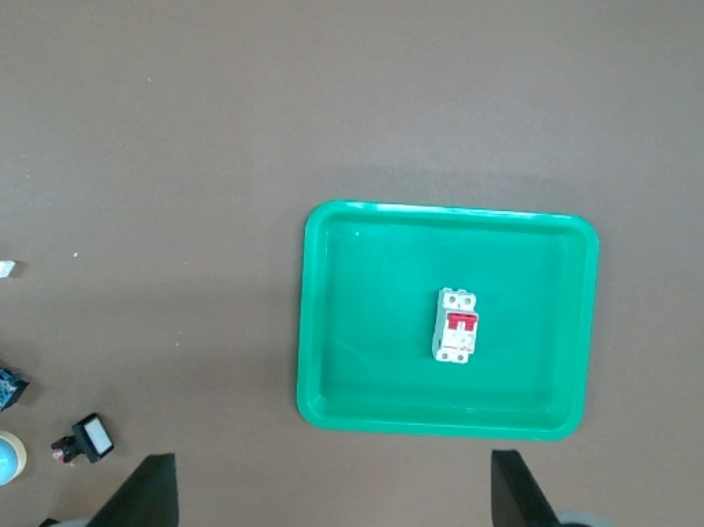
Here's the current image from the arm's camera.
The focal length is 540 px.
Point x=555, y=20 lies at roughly 60.2 cm from the camera.
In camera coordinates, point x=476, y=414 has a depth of 63.6 cm.
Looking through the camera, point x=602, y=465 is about 64.4 cm away.
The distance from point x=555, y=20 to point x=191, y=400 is 62.0 cm.
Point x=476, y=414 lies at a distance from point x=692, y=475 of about 28.4 cm.
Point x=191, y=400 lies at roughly 65.2 cm from the camera.
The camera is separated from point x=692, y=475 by 64.2 cm.
